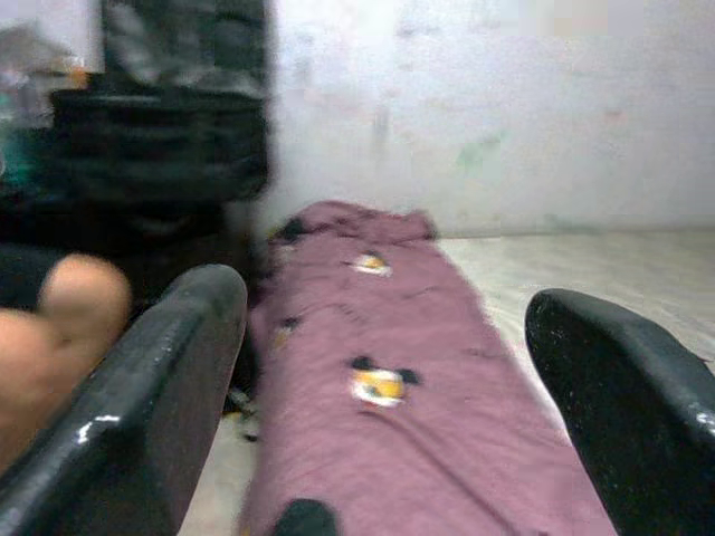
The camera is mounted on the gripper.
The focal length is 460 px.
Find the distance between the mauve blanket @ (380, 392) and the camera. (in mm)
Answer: ~737 mm
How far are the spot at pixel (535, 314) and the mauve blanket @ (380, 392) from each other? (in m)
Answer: ~0.667 m
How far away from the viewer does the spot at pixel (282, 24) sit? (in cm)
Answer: ~119.7 cm
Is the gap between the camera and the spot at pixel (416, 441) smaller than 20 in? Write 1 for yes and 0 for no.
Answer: 0
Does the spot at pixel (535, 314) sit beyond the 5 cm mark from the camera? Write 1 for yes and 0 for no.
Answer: 1
